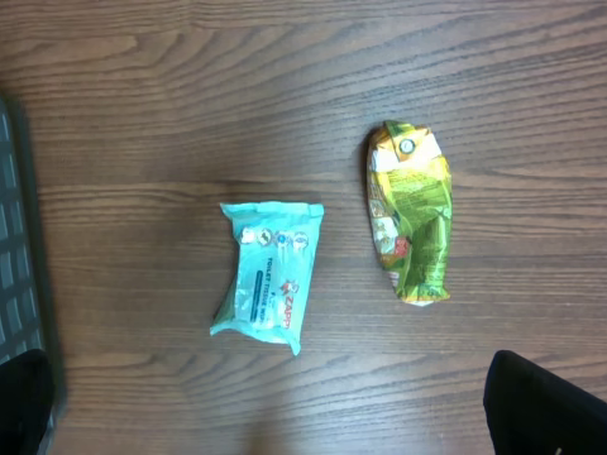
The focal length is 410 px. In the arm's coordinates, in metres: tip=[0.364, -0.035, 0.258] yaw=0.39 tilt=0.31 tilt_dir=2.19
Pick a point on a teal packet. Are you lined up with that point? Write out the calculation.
Teal packet: at (276, 226)
Where the gripper would land: (282, 223)
Gap right in the image ≈ -0.005 m
Gap up in the image ≈ -0.003 m
Image right, in the arm's axes = (cos(yaw), sin(yaw)) = (cos(0.39), sin(0.39)) = (0.925, 0.380)
Image up, in the arm's axes = (-sin(yaw), cos(yaw)) = (-0.380, 0.925)
Move = gap right × image right + gap up × image up = -0.005 × (0.925, 0.380) + (-0.003) × (-0.380, 0.925) = (-0.003, -0.005) m
New position = tip + move = (0.364, -0.035) + (-0.003, -0.005) = (0.361, -0.040) m
Distance to move = √((-0.003)² + (-0.005)²) = 0.006 m
Lined up (within 0.02 m)? 0.006 < 0.02, so yes
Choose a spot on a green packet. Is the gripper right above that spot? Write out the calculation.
Green packet: at (407, 166)
Where the gripper would land: (282, 223)
Gap right in the image ≈ 0.089 m
Gap up in the image ≈ 0.048 m
Image right, in the arm's axes = (cos(yaw), sin(yaw)) = (cos(0.39), sin(0.39)) = (0.925, 0.380)
Image up, in the arm's axes = (-sin(yaw), cos(yaw)) = (-0.380, 0.925)
Move = gap right × image right + gap up × image up = 0.089 × (0.925, 0.380) + 0.048 × (-0.380, 0.925) = (0.064, 0.078) m
New position = tip + move = (0.364, -0.035) + (0.064, 0.078) = (0.428, 0.043) m
Distance to move = √(0.064² + 0.078²) = 0.101 m
Lined up (within 0.02 m)? 0.101 ≥ 0.02, so no
